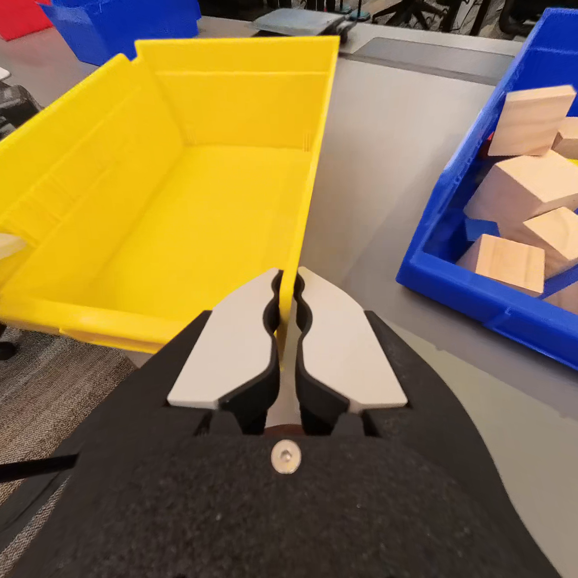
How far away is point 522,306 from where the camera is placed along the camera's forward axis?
140 mm

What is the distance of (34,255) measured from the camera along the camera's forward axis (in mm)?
181

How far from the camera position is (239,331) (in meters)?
0.084

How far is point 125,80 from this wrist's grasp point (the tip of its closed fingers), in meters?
0.268

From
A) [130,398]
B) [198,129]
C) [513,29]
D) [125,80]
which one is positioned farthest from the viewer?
[513,29]

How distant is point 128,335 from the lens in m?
0.138

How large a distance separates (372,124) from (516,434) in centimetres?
36.8

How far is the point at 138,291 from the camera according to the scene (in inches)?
8.76

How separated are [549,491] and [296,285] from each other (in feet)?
0.605

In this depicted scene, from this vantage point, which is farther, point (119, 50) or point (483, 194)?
point (119, 50)

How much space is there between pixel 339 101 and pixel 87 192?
364 mm

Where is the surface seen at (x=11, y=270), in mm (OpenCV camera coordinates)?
(-194, -13, 170)

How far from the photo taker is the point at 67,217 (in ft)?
0.655

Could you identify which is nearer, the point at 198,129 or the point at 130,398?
the point at 130,398

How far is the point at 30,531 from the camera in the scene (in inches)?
27.20

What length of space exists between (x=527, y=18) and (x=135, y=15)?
5.352 feet

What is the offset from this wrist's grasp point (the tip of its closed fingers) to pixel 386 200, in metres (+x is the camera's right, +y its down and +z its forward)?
(0.106, -0.086, 0.118)

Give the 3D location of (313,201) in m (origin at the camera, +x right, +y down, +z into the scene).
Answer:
(0.027, -0.097, 0.269)

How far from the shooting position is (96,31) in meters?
0.508

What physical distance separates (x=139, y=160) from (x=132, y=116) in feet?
0.133

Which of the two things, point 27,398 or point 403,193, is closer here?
point 403,193

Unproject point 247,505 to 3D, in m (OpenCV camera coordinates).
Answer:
(-0.007, 0.038, 0.043)

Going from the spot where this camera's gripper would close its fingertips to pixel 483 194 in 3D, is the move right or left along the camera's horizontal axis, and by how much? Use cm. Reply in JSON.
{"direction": "right", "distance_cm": 17.3}

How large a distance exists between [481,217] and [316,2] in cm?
302.4

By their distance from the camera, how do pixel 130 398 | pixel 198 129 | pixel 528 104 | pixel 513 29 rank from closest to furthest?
1. pixel 130 398
2. pixel 528 104
3. pixel 198 129
4. pixel 513 29

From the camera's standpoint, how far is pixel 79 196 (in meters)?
0.207

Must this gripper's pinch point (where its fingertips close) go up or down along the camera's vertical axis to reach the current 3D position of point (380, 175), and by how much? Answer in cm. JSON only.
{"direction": "up", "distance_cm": 12.2}
